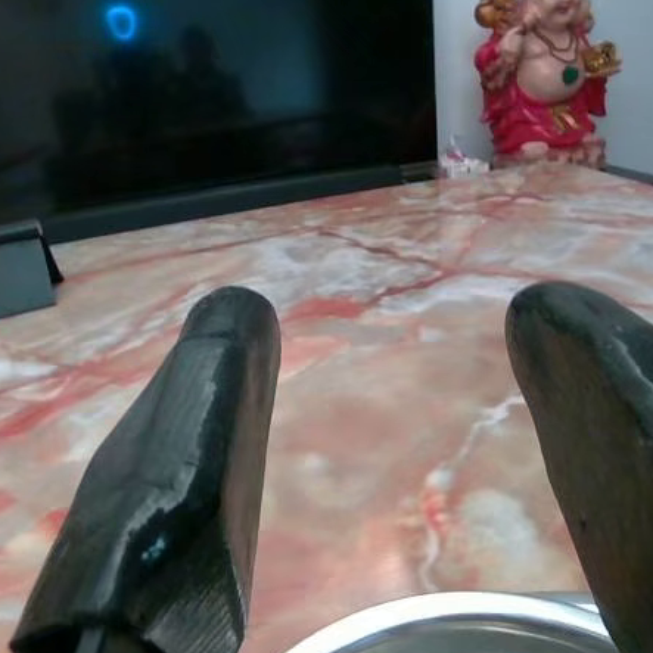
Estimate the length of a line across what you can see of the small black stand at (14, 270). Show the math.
Physical span ≈ 8.6 cm
Opposite edges: (0, 226), (28, 311)
Span in the image = √((28 − 0)² + (311 − 226)²) = 89 px
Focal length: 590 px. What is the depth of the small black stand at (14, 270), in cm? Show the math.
Distance from the camera = focal length × physical span ÷ span in the image = 590 × 8.6 ÷ 89 = 57.0 cm
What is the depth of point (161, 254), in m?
0.681
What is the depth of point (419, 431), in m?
0.311
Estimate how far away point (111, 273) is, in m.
0.643
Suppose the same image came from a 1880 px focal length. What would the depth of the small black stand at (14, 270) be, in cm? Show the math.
Distance from the camera = focal length × physical span ÷ span in the image = 1880 × 8.6 ÷ 89 = 181.7 cm
